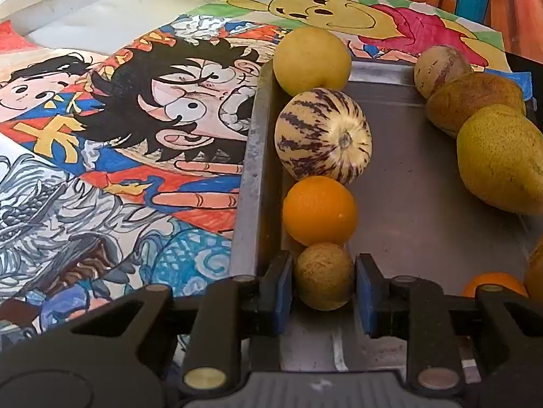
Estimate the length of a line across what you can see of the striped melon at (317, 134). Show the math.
Actual span ≈ 4.9 cm
Edge pixels: (275, 131), (371, 139)
Span in the image = √((371 - 275)² + (139 - 131)²) = 96 px
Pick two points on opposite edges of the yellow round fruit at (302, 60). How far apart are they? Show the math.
Actual span ≈ 5.5 cm
Edge pixels: (272, 65), (350, 53)
Span in the image = √((350 - 272)² + (65 - 53)²) = 79 px
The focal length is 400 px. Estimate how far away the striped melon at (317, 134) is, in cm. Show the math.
Depth = focal length · actual span / span in the image = 400 · 4.9 / 96 = 20.4 cm
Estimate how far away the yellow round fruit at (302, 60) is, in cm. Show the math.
Depth = focal length · actual span / span in the image = 400 · 5.5 / 79 = 27.8 cm
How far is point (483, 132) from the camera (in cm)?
20.3
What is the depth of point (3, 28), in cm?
29.0
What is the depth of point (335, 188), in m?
0.17
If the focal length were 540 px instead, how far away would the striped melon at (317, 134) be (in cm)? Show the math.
Depth = focal length · actual span / span in the image = 540 · 4.9 / 96 = 27.6 cm
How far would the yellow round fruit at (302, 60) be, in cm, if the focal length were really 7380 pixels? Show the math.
Depth = focal length · actual span / span in the image = 7380 · 5.5 / 79 = 513.8 cm
